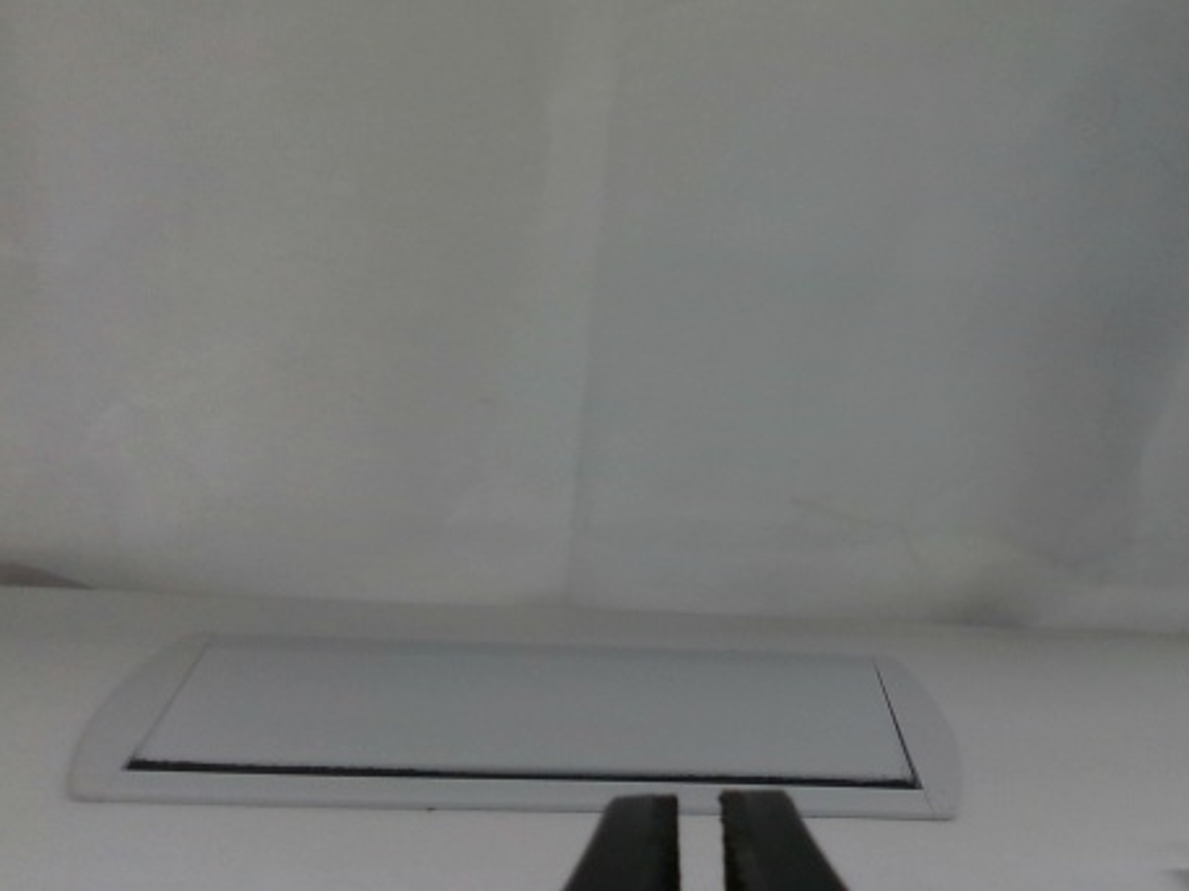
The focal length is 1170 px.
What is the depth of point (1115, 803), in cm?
47.4
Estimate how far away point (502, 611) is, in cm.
58.2
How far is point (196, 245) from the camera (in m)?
0.52
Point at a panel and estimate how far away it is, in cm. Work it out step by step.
Pixel: (523, 726)
Endpoints: (98, 715), (952, 737)
Size in pixels = √((952 − 98)² + (737 − 715)²) = 854 px
Real size ≈ 34.7 cm
Distance = focal length × real size / size in pixels = 1170 × 34.7 / 854 = 47.5 cm
